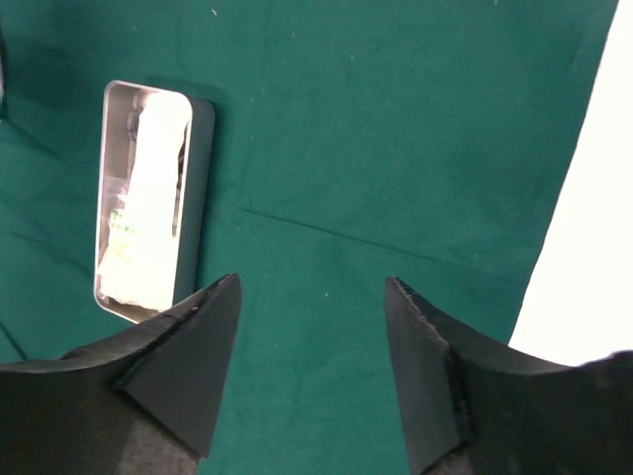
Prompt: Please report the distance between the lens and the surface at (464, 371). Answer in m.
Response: 0.063

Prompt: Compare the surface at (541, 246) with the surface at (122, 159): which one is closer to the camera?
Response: surface at (541, 246)

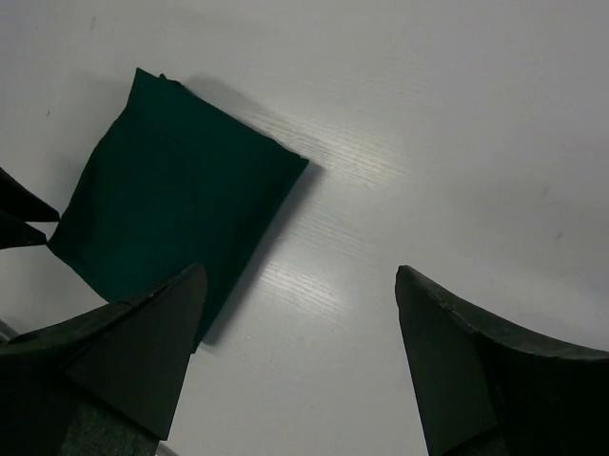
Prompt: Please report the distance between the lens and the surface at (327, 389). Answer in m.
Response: 0.358

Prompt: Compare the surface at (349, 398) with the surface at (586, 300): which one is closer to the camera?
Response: surface at (586, 300)

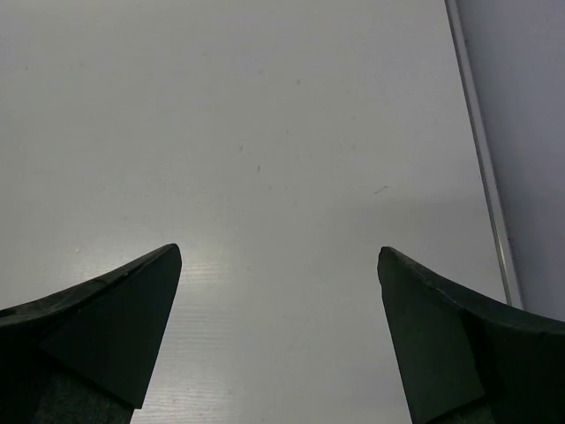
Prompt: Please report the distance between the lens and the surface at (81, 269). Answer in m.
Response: 0.411

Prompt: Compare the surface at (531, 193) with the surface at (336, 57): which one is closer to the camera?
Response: surface at (531, 193)

